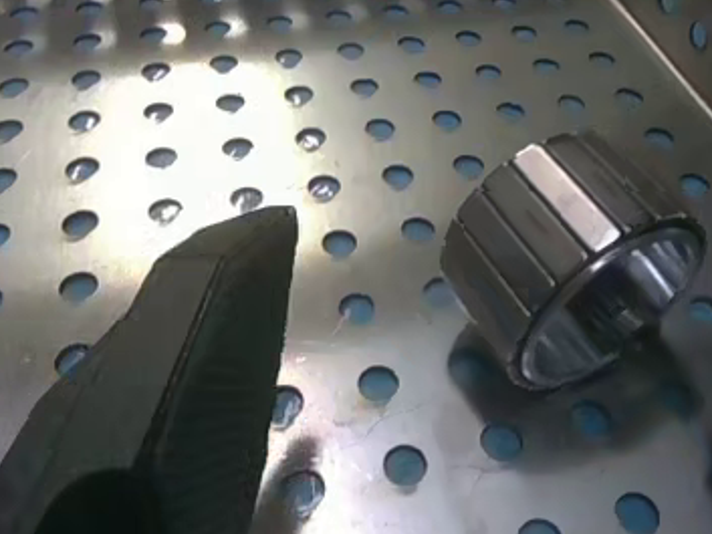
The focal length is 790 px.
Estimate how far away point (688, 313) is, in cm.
13.9
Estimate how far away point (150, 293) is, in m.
0.076
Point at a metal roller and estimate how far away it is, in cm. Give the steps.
Location: (567, 258)
Endpoints: (477, 322), (662, 186)
Size in pixels = √((662 - 477)² + (322 - 186)²) = 230 px
Physical size ≈ 3.4 cm
Distance = focal length × physical size / size in pixels = 790 × 3.4 / 230 = 11.7 cm
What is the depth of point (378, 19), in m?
0.201
